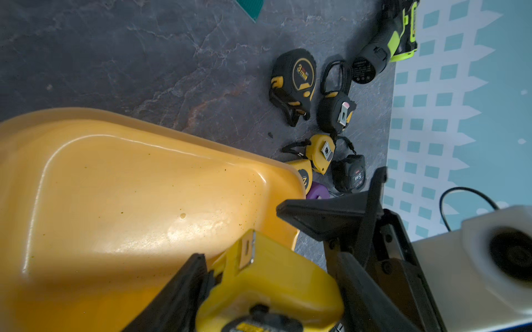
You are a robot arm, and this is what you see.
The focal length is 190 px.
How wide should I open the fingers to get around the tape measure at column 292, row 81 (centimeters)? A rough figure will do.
The tape measure at column 292, row 81: about 6 centimeters.
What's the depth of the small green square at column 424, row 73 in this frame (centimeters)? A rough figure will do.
Close to 50 centimeters.
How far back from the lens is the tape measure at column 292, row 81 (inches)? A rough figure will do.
It's roughly 9 inches from the lens.
